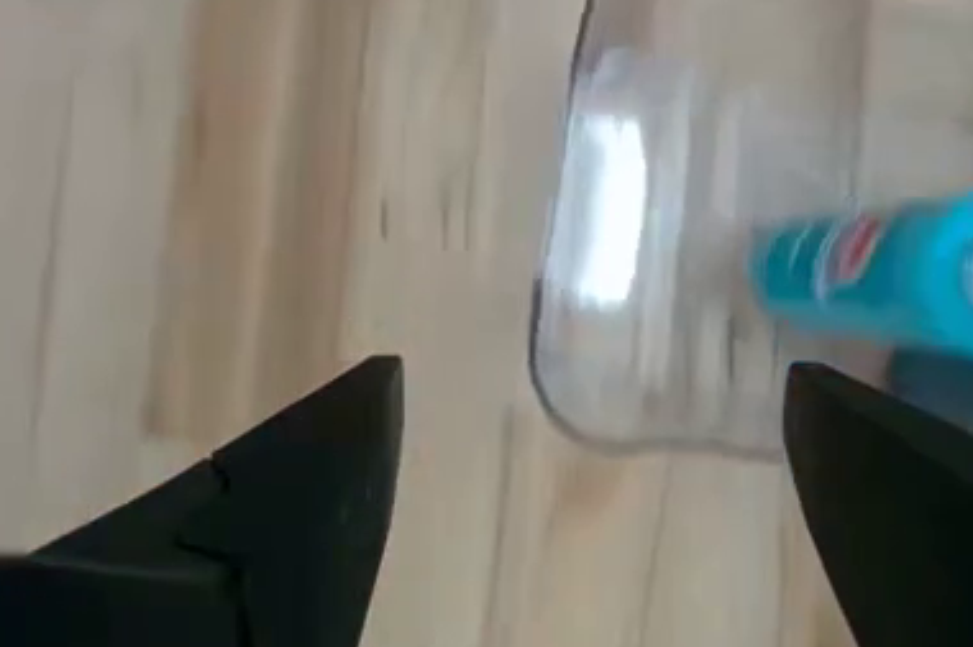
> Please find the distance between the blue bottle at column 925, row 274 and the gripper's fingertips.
About 6.9 in.
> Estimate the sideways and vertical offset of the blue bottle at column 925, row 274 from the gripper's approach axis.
4.3 in to the right and 1.4 in down.
